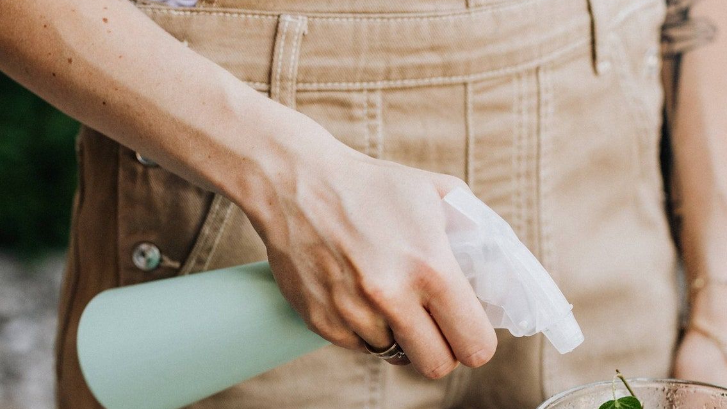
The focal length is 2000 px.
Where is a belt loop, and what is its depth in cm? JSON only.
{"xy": [598, 20], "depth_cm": 101.4}
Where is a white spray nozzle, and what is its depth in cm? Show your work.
Position in the image: (507, 274)
Edge pixels: (446, 196), (569, 351)
Size in pixels = √((569 − 446)² + (351 − 196)²) = 198 px
Physical size ≈ 8.3 cm
Depth = focal length × physical size / size in pixels = 2000 × 8.3 / 198 = 83.8 cm
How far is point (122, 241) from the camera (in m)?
0.969
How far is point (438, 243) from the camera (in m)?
0.817
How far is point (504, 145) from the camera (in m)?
0.992
